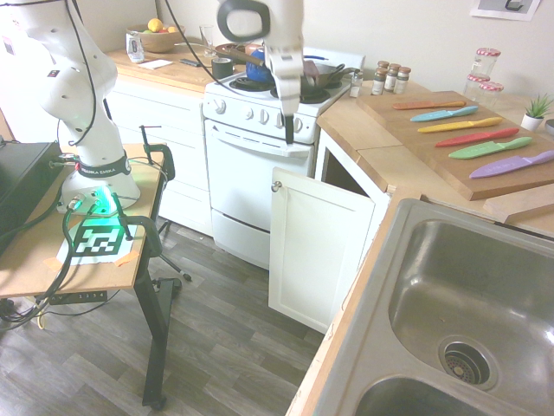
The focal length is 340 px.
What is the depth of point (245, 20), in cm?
66.6
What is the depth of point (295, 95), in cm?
71.8
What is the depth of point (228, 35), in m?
0.690
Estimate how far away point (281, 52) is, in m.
0.712
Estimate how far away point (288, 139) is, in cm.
83.9
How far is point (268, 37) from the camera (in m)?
0.702
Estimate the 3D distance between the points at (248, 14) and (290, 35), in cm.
9.5
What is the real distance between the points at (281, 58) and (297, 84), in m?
0.063
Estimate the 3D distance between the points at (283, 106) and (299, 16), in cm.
17.6
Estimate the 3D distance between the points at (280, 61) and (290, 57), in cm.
2.4
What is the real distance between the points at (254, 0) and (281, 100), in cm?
19.2
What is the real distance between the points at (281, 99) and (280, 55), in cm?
8.9
